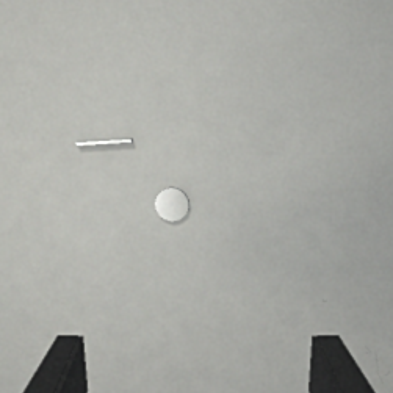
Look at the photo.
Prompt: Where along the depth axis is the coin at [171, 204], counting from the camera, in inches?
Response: 9.9 in from the camera.

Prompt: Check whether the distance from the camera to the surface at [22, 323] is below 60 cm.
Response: Yes.

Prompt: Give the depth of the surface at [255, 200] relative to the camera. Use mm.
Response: Maybe 248 mm.

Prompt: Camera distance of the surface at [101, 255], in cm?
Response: I'd say 26.6 cm.

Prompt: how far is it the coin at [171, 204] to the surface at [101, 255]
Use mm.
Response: Around 58 mm, point to point.

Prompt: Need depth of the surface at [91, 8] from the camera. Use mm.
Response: The depth is 236 mm.

